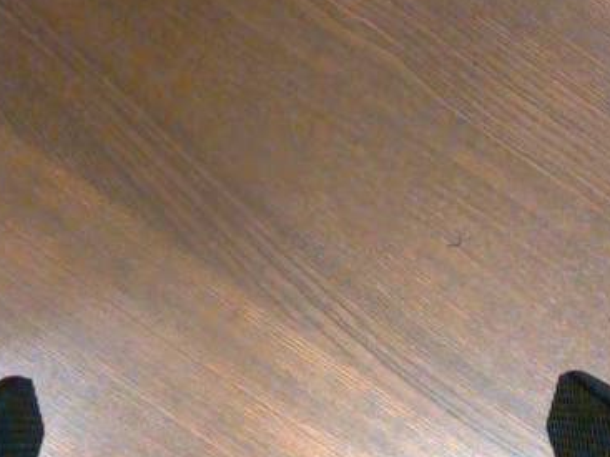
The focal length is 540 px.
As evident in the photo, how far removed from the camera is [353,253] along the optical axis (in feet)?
1.146

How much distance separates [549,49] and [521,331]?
0.595 feet

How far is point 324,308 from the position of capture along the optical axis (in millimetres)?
352

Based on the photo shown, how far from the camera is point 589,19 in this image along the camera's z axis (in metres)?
0.336

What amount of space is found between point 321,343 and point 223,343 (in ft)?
0.210

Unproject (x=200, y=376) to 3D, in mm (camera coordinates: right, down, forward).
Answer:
(-69, 97, 357)

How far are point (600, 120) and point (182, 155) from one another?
0.880 ft

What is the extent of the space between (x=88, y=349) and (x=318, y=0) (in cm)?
27.1

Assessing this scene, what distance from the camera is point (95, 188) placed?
0.349 meters

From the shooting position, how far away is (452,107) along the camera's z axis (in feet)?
1.121

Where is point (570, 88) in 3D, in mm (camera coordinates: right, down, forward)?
(168, -89, 339)

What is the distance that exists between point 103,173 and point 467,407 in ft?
0.925

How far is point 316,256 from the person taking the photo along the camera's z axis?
350 mm

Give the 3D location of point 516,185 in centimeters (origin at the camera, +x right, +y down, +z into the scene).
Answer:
(13.5, -2.8, 34.5)

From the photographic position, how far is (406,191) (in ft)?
1.135

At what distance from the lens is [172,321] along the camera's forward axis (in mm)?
354

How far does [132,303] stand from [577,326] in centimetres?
29.0

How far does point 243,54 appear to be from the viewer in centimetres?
34.1
